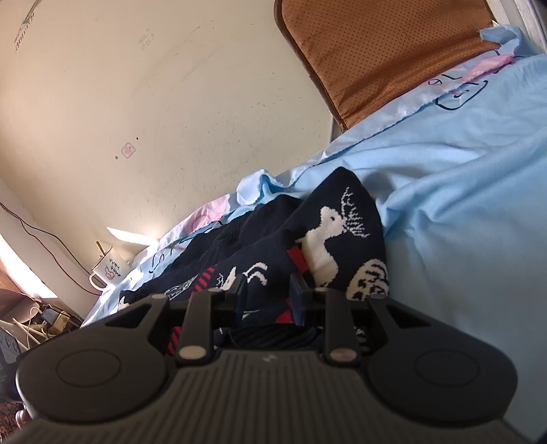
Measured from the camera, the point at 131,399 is 3.7 cm away.
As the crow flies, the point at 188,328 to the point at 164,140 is 42.2 cm.
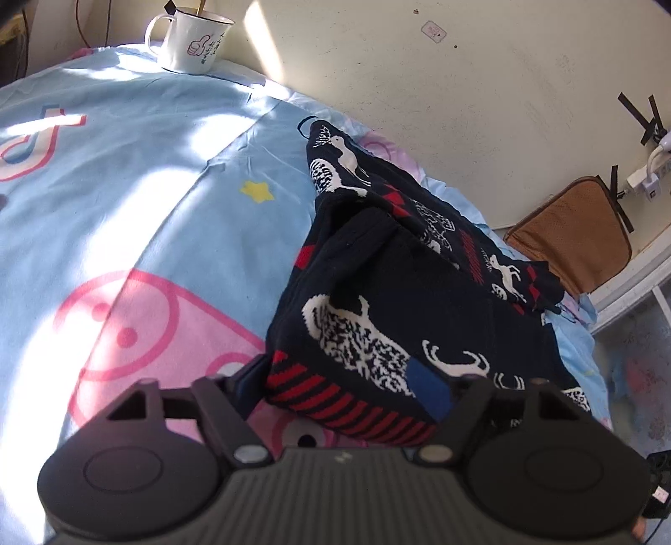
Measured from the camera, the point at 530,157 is 43.2 cm away.
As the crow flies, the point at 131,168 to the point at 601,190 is 69.9 cm.
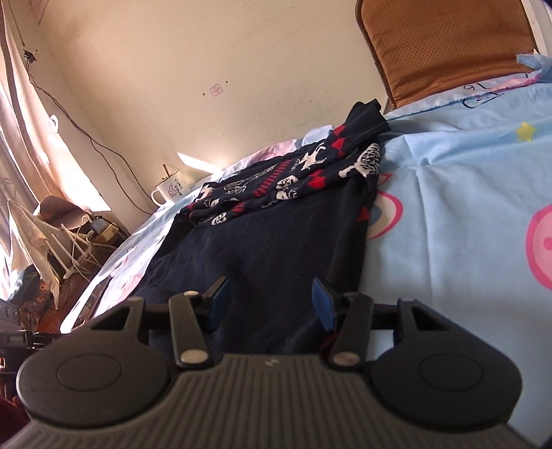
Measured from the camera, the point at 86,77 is 61.5 cm away.
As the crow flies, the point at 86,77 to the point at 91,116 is 16.1 cm.
